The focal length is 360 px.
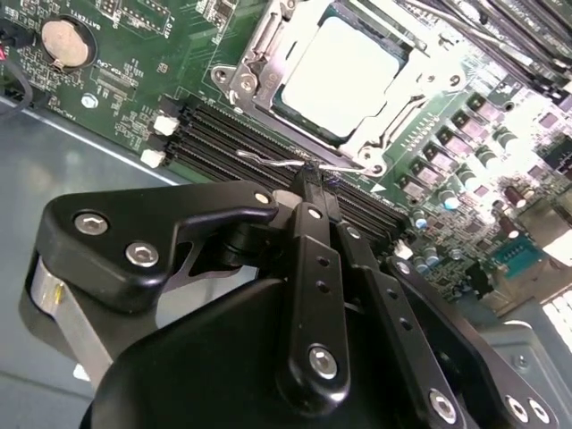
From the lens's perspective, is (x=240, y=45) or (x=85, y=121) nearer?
(x=240, y=45)

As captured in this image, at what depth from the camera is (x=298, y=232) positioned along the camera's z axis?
10.3 centimetres

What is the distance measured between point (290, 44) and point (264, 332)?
0.126 meters

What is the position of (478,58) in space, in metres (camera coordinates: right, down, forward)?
(0.087, -0.069, 0.157)

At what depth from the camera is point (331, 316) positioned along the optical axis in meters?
0.074

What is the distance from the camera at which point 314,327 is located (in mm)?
69

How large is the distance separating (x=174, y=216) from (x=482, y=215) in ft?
0.618

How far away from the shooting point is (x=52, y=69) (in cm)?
16.9

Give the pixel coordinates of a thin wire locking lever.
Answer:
[269, 161]

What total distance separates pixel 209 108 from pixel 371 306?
0.128 metres

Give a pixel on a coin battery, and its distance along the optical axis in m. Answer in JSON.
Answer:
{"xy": [67, 43], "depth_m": 0.157}

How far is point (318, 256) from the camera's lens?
3.68 inches

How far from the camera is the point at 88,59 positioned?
162 mm

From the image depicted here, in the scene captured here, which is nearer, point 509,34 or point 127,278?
point 127,278

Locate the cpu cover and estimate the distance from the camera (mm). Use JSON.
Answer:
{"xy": [252, 67], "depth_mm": 162}

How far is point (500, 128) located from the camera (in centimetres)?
17.6

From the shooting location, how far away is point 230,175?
0.198 m

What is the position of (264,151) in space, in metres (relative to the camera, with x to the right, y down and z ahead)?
(-0.010, -0.032, 0.188)

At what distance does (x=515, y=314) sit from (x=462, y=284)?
0.119ft

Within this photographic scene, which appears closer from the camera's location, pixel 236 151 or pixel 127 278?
pixel 127 278
